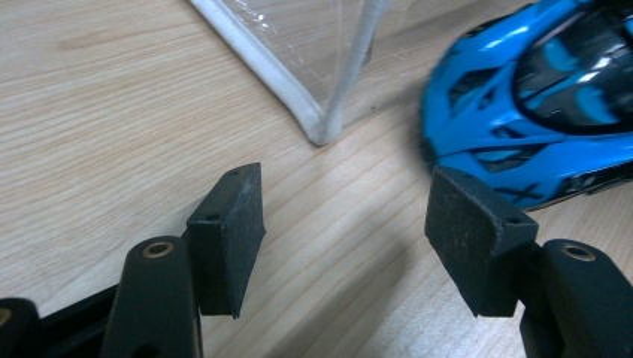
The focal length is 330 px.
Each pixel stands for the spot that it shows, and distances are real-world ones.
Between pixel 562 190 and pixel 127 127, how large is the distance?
0.149 metres

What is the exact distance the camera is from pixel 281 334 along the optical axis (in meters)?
0.093

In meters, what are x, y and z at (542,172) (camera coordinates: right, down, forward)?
(0.071, -0.002, 0.101)

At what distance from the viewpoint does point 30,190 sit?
102 mm

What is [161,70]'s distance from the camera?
136mm

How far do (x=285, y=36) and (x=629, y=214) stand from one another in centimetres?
17.3

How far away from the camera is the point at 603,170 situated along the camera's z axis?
9.3 centimetres

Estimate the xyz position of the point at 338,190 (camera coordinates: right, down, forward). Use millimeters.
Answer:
(8, 4, 120)

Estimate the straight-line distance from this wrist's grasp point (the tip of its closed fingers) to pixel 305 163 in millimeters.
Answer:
22

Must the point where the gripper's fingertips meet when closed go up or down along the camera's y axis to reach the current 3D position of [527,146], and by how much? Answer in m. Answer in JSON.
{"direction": "up", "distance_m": 0.018}

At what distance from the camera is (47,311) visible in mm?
87

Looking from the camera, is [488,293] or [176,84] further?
[176,84]

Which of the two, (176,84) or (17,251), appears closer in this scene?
(17,251)

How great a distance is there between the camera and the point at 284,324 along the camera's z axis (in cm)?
9.4

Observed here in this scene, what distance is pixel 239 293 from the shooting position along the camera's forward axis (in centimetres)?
7.1

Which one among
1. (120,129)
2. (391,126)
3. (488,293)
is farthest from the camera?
(391,126)

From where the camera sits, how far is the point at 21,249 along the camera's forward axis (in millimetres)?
93

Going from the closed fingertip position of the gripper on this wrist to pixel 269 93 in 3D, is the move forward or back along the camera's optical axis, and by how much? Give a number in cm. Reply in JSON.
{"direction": "forward", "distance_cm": 2.5}

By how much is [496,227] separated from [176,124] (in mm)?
111

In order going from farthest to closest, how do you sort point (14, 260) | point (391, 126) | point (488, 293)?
point (391, 126)
point (14, 260)
point (488, 293)

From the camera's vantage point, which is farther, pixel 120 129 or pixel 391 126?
pixel 391 126

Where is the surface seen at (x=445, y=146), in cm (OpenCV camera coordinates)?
(4.4, -1.1, 11.1)

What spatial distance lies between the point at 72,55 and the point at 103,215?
3.00 inches

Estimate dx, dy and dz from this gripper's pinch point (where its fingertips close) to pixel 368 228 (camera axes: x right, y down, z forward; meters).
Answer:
(0.009, 0.010, 0.001)

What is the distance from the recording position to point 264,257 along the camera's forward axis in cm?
10.4

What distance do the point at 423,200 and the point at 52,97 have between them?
14.5 centimetres

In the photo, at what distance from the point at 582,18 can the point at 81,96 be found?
0.563 ft
